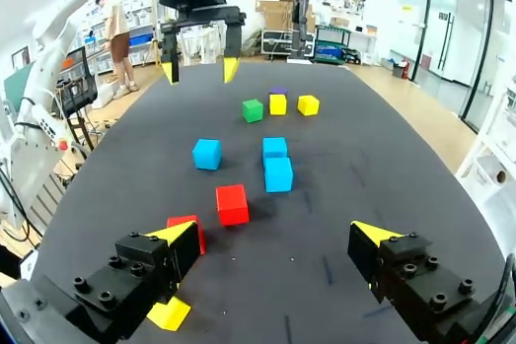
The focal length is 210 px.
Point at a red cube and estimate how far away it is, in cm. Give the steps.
Location: (232, 204)
Endpoints: (217, 207), (247, 203)
Apparent span = sqrt((247 - 217)**2 + (207 - 203)**2) = 30 px
Real span ~ 2.9 cm
Distance from the camera = focal length * real span / apparent span = 210 * 2.9 / 30 = 20.3 cm
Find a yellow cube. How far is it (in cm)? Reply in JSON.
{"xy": [169, 313], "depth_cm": 10.2}
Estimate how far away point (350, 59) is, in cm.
390.3
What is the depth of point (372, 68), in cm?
384.5
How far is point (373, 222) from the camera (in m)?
0.220
